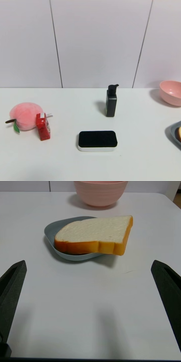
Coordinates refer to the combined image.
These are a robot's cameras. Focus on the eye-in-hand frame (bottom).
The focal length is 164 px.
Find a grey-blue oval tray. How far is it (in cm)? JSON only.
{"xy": [52, 228], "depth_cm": 33.4}
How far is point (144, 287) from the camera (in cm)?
24.5
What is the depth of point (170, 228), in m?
0.378
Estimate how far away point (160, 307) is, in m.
0.219
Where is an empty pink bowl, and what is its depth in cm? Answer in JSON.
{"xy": [100, 192], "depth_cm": 40.6}
